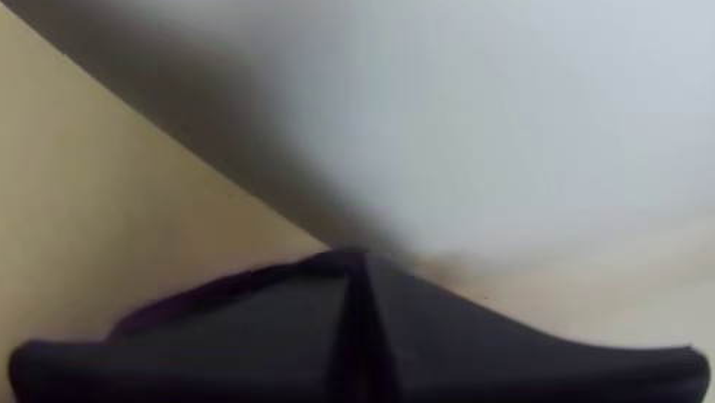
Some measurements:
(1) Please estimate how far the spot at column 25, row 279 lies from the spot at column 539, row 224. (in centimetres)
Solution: 96 cm
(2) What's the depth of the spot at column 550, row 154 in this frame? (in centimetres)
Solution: 74 cm
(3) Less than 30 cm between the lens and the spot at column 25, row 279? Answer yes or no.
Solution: Yes
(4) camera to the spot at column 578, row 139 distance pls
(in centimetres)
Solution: 71 cm
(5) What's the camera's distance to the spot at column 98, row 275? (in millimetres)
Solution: 224 mm
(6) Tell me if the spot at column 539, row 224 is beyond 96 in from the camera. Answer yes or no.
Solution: No
